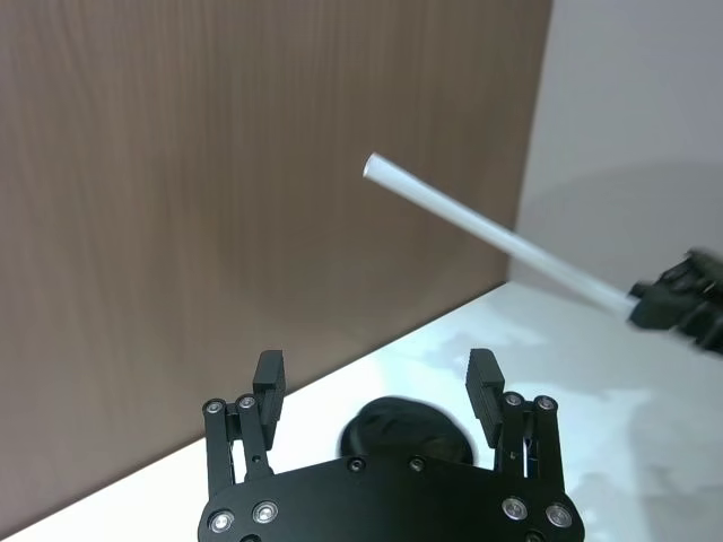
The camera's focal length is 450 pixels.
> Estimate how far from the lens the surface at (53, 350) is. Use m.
0.312
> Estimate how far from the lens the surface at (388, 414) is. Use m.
0.306
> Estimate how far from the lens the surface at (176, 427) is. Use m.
0.407
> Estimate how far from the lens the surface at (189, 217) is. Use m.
0.358
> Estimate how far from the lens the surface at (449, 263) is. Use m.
0.678
